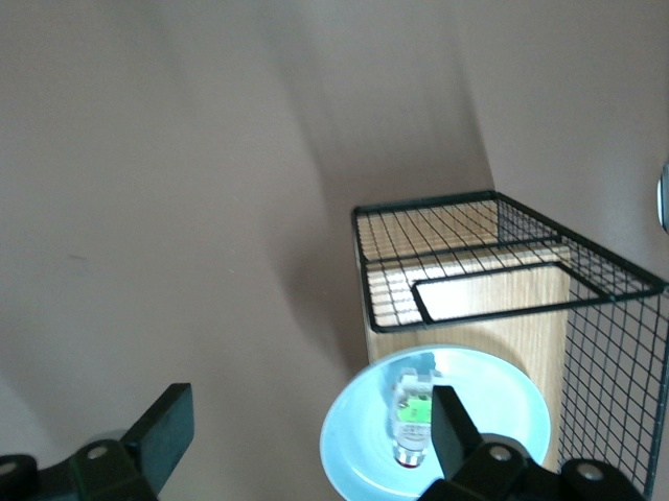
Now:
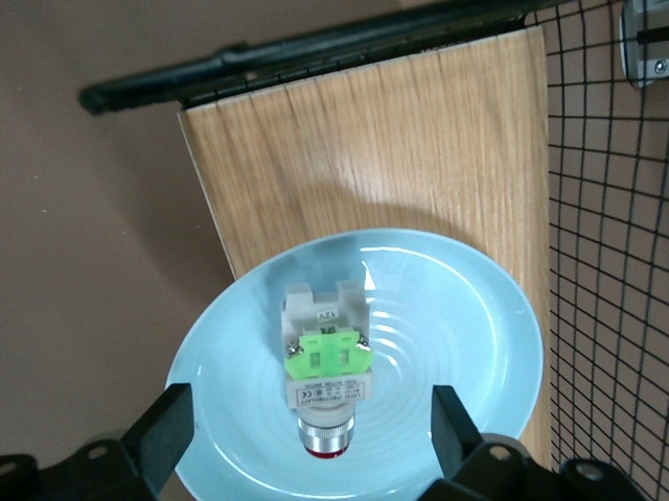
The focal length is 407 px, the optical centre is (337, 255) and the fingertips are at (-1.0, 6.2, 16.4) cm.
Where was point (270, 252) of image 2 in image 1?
[395, 349]
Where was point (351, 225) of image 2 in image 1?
[442, 340]
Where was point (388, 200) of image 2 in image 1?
[465, 326]
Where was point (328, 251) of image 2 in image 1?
[427, 352]
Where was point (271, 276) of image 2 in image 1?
[393, 361]
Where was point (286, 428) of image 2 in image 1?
[383, 446]
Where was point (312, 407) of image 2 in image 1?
[406, 437]
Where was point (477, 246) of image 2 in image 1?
[515, 360]
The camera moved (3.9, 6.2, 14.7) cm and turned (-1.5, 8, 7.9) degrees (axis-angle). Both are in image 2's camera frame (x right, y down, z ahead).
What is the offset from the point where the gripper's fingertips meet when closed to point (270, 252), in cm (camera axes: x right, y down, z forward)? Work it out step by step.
In image 1: (395, 349)
Lens distortion: small
Corrected for the turn = (395, 349) rotated by (1.5, -8, -7.9) degrees = (349, 332)
Disparity in y = 332 - 252 = 80 px
Pixels from centre = 332 - 255 = 77 px
Depth = (focal length · move down - pixels from centre · move ahead) / disparity = (407 · 6.2 - 77 · 14.7) / 80 = (2523.4 - 1131.9) / 80 = 1391.5 / 80 = 17.4 cm
Right of the camera = (x - centre x) · depth / focal length = (270 - 337) · 17.4 / 407 = -2.9 cm
Down from the camera = (y - centre y) · depth / focal length = (252 - 255) · 17.4 / 407 = -0.1 cm
From the fingertips = (right, down, depth) - fingertips = (-2.9, -0.1, 17.4) - (-1.0, 6.2, 16.4) = (-1.9, -6.3, 1.0) cm
Between the fingers? no
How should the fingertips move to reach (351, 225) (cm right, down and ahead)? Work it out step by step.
In image 1: (442, 340)
Lens distortion: small
Corrected for the turn = (442, 340) rotated by (1.5, -8, -7.9) degrees = (392, 316)
Disparity in y = 316 - 225 = 91 px
Pixels from centre = 316 - 255 = 61 px
Depth = (focal length · move down - pixels from centre · move ahead) / disparity = (407 · 6.2 - 61 · 14.7) / 91 = (2523.4 - 896.7) / 91 = 1626.7 / 91 = 17.9 cm
Right of the camera = (x - centre x) · depth / focal length = (351 - 337) · 17.9 / 407 = 0.6 cm
Down from the camera = (y - centre y) · depth / focal length = (225 - 255) · 17.9 / 407 = -1.3 cm
From the fingertips = (right, down, depth) - fingertips = (0.6, -1.3, 17.9) - (-1.0, 6.2, 16.4) = (1.6, -7.5, 1.5) cm
Between the fingers? no
